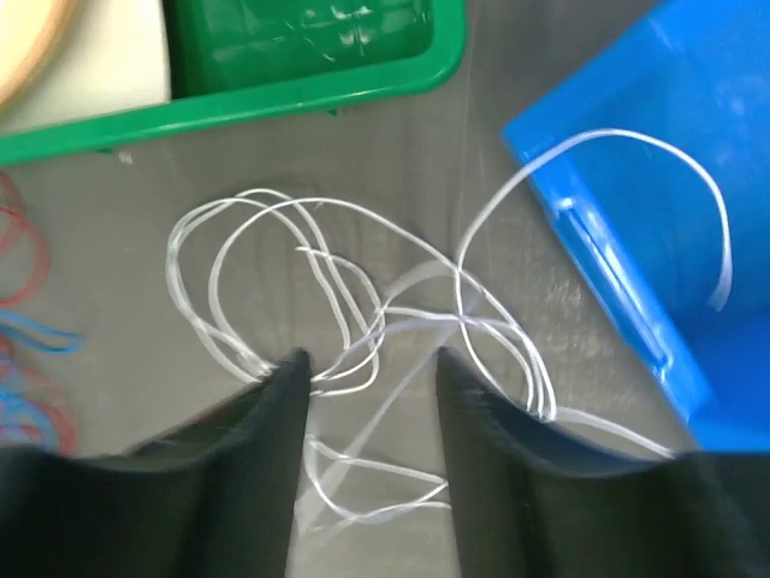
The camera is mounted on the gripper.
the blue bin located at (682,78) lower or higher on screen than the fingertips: higher
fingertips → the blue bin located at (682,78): 18.6cm
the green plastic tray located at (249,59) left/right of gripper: left
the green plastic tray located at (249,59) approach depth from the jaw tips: 16.0cm
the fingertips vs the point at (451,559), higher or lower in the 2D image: higher
